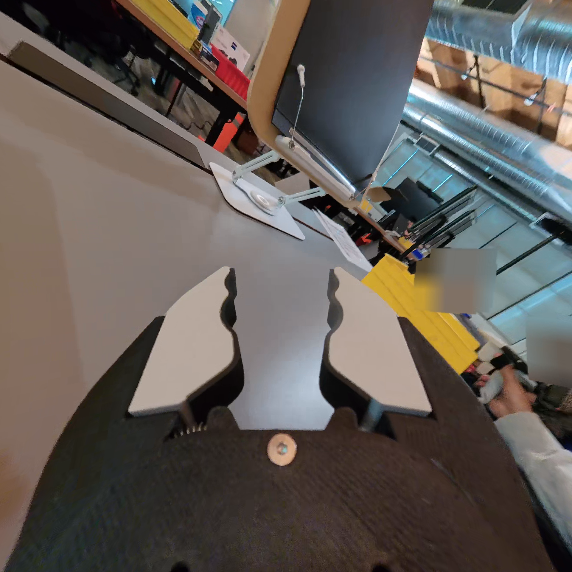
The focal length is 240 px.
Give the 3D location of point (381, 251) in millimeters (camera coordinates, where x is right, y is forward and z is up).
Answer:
(1596, 4023, 582)

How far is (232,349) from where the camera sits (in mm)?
78

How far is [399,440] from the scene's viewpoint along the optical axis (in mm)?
55

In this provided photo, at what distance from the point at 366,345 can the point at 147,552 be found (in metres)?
0.067

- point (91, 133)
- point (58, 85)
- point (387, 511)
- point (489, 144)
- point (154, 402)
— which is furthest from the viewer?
point (489, 144)

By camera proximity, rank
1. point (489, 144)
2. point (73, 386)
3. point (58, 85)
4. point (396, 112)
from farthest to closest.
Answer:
point (489, 144) > point (396, 112) > point (58, 85) > point (73, 386)

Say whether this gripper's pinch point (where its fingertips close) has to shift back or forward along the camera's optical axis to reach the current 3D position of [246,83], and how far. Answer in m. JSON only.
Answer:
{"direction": "forward", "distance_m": 1.357}

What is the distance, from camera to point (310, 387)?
250 mm

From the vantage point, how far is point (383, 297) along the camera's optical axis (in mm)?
593

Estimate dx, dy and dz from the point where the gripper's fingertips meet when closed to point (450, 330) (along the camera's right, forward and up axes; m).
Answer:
(0.348, 0.362, -0.103)

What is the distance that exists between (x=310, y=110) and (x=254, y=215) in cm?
18.9

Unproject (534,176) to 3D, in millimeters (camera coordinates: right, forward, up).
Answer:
(4236, 4089, 1871)

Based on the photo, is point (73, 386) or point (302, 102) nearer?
point (73, 386)

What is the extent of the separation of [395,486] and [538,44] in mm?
3610

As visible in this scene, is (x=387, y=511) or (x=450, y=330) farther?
(x=450, y=330)

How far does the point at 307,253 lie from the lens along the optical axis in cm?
53.2

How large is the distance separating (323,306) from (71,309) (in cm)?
32.2

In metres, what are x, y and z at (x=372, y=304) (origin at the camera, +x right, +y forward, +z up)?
(0.035, 0.097, -0.007)

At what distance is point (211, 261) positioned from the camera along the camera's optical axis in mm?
281

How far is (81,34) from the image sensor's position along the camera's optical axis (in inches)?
56.88

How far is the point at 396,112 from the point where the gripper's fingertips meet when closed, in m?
0.546

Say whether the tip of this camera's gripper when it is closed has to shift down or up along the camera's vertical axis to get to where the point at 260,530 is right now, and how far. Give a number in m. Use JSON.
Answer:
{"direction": "down", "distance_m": 0.050}

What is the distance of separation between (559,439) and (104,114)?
1.353 metres

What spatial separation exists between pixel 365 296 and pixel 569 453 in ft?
1.869

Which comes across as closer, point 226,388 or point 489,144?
point 226,388

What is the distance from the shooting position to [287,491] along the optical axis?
44mm

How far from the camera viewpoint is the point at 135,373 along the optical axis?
70mm
